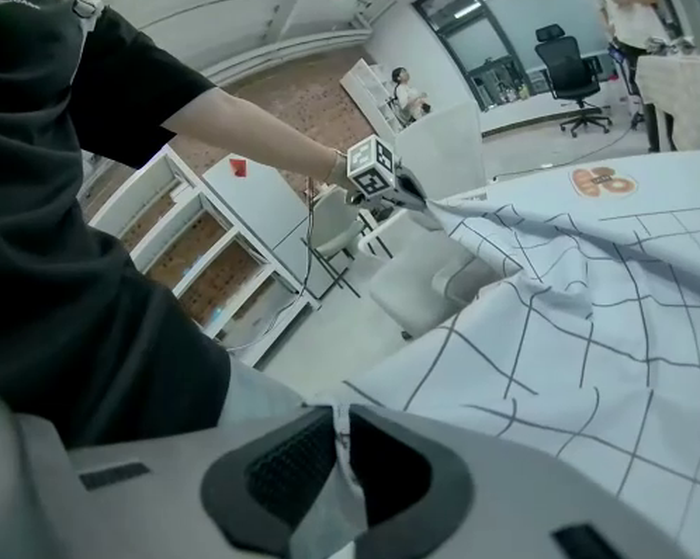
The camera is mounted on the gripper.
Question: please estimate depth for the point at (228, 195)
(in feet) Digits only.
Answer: 4.9

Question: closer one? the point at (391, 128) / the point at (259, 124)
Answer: point at (259, 124)

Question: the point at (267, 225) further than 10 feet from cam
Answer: no

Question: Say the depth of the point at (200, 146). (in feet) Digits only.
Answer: 5.7

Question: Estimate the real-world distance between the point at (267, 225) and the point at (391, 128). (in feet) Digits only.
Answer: 8.0

